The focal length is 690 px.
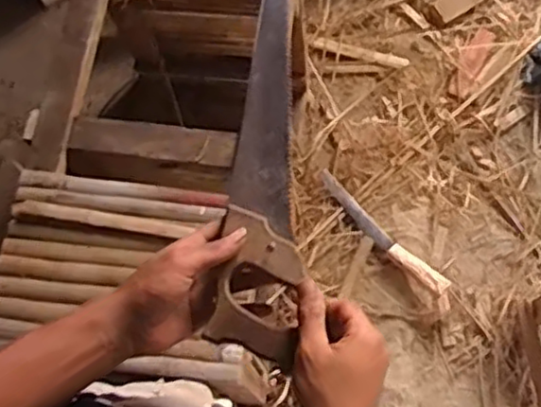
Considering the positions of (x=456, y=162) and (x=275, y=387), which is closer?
(x=275, y=387)

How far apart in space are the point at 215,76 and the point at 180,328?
1054mm

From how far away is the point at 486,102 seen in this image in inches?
65.23

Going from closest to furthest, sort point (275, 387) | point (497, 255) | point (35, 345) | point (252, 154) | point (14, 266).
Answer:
point (35, 345)
point (252, 154)
point (14, 266)
point (275, 387)
point (497, 255)

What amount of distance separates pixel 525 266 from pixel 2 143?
128.8 centimetres

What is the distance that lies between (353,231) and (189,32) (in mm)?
571

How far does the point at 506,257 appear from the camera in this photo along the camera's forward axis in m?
1.56

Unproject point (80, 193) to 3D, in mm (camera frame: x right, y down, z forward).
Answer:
(-311, -17, 1146)

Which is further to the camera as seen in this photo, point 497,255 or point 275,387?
point 497,255

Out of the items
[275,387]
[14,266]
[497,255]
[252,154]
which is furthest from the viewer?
[497,255]

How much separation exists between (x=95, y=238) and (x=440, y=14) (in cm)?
106.5

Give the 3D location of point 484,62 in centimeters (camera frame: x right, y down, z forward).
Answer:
(53.5, -35.1, 167.6)

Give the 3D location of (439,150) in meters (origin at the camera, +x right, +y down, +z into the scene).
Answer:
(0.404, -0.128, 1.620)

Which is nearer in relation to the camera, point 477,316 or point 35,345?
point 35,345

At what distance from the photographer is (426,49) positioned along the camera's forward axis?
66.42 inches

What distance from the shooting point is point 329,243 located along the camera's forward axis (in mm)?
1552

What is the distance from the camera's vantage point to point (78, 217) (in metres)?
1.13

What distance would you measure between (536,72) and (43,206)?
3.865 feet

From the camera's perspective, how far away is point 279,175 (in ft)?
2.02

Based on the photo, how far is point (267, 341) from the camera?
56.5 centimetres

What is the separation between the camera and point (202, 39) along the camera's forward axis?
1496 mm

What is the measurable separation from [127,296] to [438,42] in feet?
4.47

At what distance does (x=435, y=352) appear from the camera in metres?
1.52
